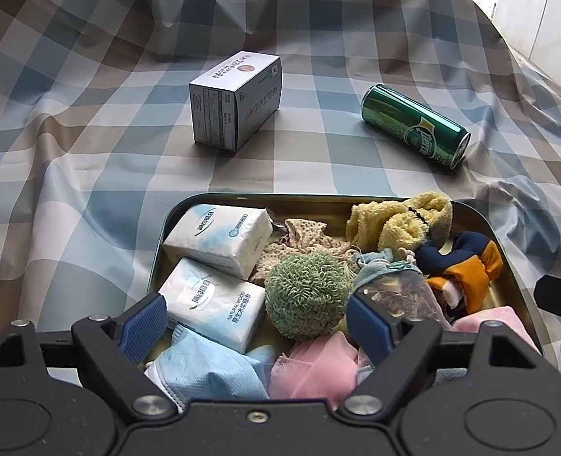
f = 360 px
### Estimate how far from the lens point [270, 172] is. (in mm) Leave out the unit.
377

### Estimate how far from the lens point [461, 69] is. (in mm) Leave out the unit.
596

### Estimate how far from the lens point [99, 150] is. (in mm) Leave out the unit.
385

### Estimate how far from the lens point [410, 161] is. (in mm) Leave out the unit.
414

### Estimate how far from the lens point [215, 314] is. (in mm) Leave out the unit.
242

### Estimate how far from the lens point [72, 234] is. (in mm) Leave out the unit.
264

### Camera distance of point [106, 204] in mm? Leave out the unit.
328

